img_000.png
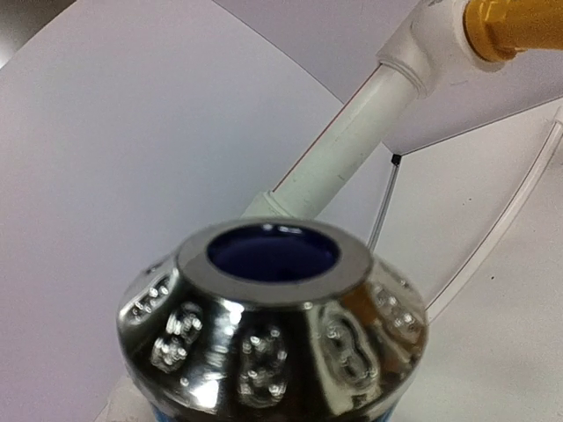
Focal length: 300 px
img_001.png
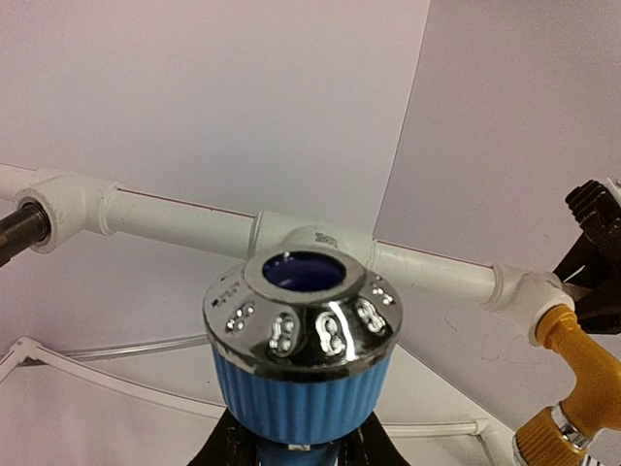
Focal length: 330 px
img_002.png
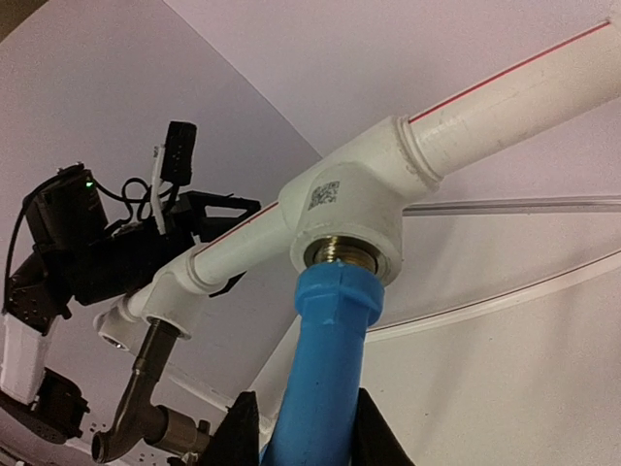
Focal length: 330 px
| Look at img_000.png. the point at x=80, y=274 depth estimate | 0.435 m |
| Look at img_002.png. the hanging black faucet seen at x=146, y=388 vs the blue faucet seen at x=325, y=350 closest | The blue faucet |
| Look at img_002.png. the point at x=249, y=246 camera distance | 0.171 m |
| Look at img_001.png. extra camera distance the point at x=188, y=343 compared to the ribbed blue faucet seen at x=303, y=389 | 0.571 m |
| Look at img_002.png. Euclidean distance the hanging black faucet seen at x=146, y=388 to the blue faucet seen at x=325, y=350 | 0.160 m |
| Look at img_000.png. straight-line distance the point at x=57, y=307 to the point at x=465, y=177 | 0.821 m |
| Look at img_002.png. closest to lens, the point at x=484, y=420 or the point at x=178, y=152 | The point at x=178, y=152 |
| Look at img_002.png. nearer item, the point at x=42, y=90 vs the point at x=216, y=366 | The point at x=42, y=90 |
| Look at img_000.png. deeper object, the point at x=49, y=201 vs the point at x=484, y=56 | The point at x=49, y=201 |
